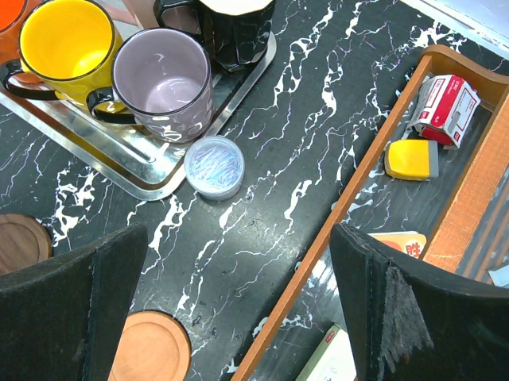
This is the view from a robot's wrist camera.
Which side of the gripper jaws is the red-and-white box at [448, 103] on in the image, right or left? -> right
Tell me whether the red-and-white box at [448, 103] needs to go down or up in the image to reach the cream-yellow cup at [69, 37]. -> up
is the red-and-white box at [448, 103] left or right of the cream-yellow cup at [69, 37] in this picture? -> right
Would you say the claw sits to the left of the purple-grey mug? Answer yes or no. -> no
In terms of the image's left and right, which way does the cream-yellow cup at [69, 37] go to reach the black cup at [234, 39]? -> right
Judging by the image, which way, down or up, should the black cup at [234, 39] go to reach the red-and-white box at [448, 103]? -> down
